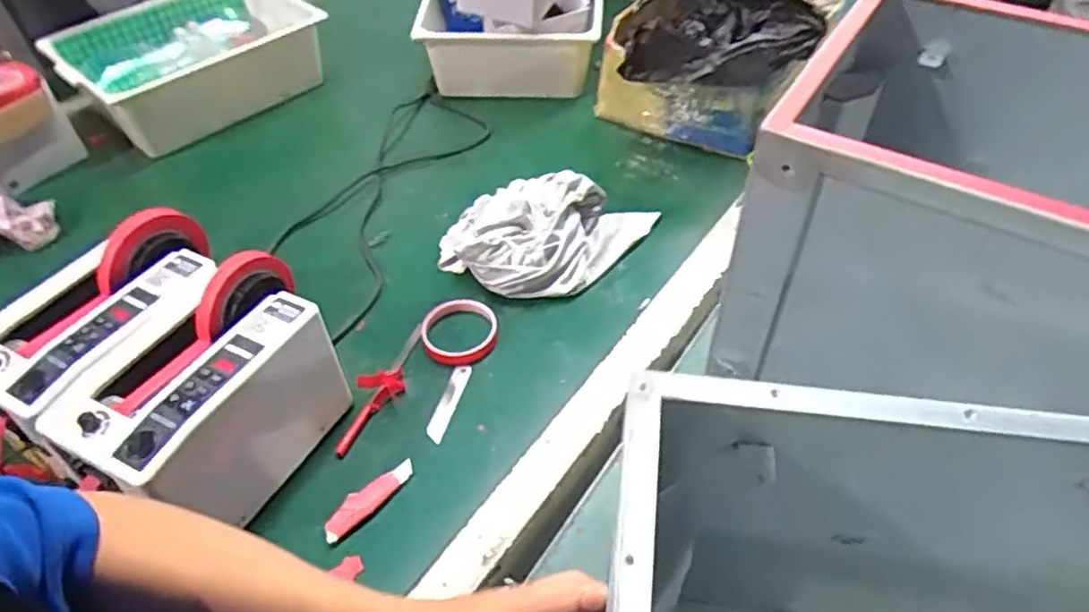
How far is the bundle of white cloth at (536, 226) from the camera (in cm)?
87.0
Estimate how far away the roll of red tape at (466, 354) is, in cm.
80.4
